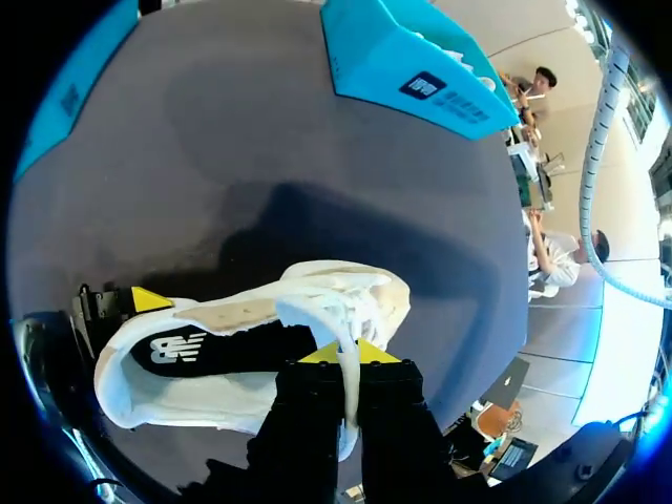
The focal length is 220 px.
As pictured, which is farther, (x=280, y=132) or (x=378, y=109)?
(x=378, y=109)

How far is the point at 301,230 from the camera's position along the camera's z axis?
0.729ft

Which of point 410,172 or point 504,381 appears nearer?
point 410,172

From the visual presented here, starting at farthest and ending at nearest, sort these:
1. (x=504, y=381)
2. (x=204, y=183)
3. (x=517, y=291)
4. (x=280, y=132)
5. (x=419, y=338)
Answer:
(x=504, y=381)
(x=517, y=291)
(x=419, y=338)
(x=280, y=132)
(x=204, y=183)

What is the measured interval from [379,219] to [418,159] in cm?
13.5

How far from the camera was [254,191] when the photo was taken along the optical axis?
19.9cm

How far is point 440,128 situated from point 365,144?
20.5 cm

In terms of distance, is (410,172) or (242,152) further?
(410,172)

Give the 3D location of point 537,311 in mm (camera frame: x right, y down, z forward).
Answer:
(1520, 431, 1283)

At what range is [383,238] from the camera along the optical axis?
27.2 cm

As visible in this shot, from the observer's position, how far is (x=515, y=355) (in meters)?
0.538

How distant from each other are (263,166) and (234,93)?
0.111 m

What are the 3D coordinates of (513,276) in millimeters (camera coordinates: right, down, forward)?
(461, 52, 498)

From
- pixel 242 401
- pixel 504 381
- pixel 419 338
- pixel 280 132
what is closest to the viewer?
pixel 242 401

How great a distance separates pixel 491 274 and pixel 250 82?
1.826ft

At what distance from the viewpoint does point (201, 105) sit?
0.161 meters

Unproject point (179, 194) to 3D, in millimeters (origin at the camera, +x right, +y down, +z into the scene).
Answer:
(-165, -61, 160)

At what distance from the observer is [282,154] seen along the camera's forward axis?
0.212 metres

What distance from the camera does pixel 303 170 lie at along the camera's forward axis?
224mm

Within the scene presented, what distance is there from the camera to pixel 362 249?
0.843 ft

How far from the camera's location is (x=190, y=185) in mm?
166

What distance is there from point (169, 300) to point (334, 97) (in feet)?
1.010

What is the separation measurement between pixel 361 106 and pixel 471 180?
27.5 cm
